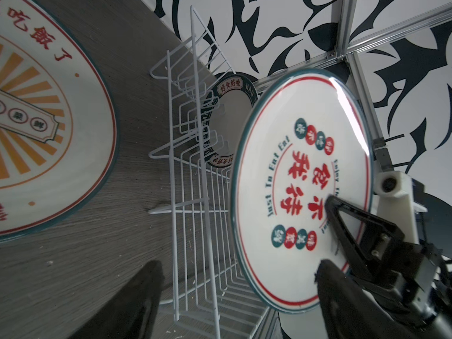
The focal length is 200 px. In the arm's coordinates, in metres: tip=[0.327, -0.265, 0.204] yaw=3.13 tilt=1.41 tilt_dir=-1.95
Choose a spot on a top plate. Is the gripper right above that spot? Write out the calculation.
Top plate: at (302, 157)
Where the gripper would land: (12, 299)
Error right in the image ≈ 0.060 m
Error up in the image ≈ 0.101 m
Image right, in the arm's axes = (cos(yaw), sin(yaw)) = (cos(3.13), sin(3.13)) = (-1.000, 0.012)
Image up, in the arm's axes = (-sin(yaw), cos(yaw)) = (-0.012, -1.000)
Move = error right × image right + error up × image up = 0.060 × (-1.000, 0.012) + 0.101 × (-0.012, -1.000) = (-0.061, -0.100) m
Target = tip + move = (0.327, -0.265) + (-0.061, -0.100) = (0.266, -0.365) m
Distance to move = √((-0.061)² + (-0.100)²) = 0.117 m
Lined up (within 0.02 m)? 0.117 ≥ 0.02, so no
